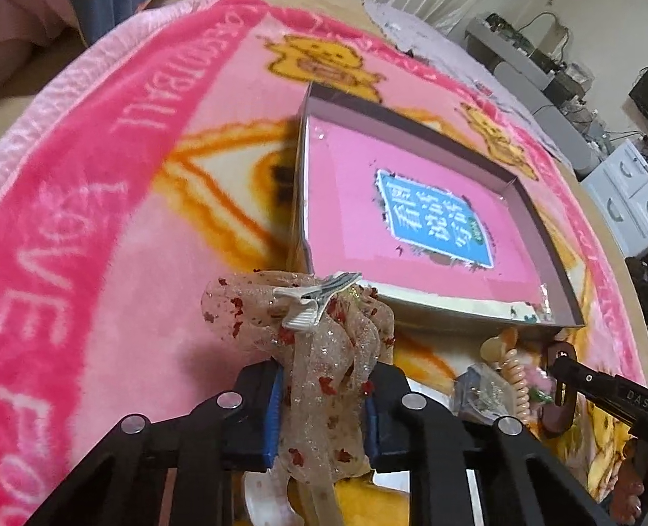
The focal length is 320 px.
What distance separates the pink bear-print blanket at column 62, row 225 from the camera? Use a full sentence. The pink bear-print blanket at column 62, row 225 appears at a camera distance of 5.7 inches.
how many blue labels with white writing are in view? There is one.
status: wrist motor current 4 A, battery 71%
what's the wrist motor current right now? 4 A
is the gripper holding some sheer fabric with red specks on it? Yes, it is.
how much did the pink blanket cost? I can't tell the blanket's price from a photo.
